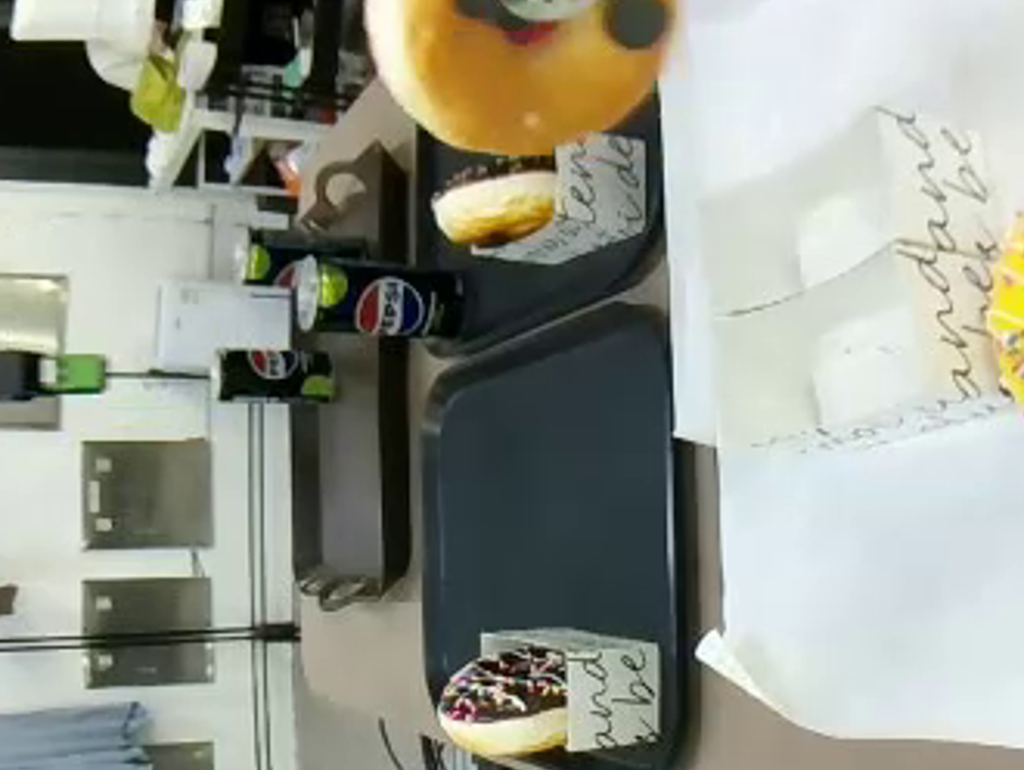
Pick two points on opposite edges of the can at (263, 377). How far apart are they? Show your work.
Actual span ≈ 11.3 cm
Opposite edges: (215, 377), (333, 377)
Span in pixels = 333 - 215 = 118 px
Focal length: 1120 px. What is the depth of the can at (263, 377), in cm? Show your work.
Depth = focal length * actual span / span in pixels = 1120 * 11.3 / 118 = 107.3 cm
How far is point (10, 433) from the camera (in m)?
3.534
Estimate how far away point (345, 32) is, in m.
3.296
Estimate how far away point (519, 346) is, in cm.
71.1
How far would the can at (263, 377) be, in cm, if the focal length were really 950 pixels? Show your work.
Depth = focal length * actual span / span in pixels = 950 * 11.3 / 118 = 91.0 cm
